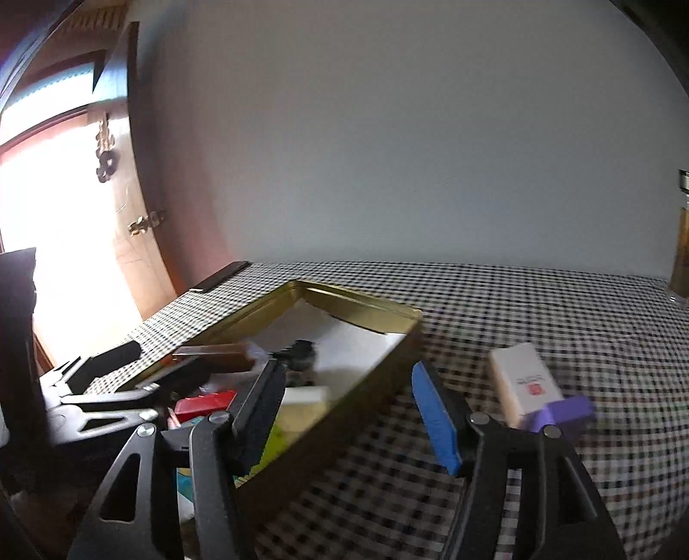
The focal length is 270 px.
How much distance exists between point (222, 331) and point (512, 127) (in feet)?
1.589

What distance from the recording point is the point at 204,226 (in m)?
0.717

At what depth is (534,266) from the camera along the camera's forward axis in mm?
356

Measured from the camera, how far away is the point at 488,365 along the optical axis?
7.97 inches

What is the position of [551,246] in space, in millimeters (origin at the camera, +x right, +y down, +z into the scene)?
(331, -80, 327)

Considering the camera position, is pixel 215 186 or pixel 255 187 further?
pixel 215 186

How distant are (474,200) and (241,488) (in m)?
0.445

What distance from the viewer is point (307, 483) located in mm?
146

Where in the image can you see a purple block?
(560, 413)

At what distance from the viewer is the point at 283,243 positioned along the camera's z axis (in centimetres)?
59.7

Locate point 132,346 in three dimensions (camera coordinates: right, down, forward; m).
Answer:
(-0.183, 0.043, 0.167)

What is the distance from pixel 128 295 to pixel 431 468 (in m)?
1.631

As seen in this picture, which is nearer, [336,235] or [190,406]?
[190,406]

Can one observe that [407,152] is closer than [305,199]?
Yes

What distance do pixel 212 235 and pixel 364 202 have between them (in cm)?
51.4

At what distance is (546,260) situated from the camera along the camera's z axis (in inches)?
13.44

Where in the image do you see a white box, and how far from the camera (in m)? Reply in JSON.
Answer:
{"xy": [522, 384], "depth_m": 0.154}

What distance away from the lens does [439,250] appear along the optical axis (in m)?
0.435

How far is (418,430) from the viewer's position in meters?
0.173
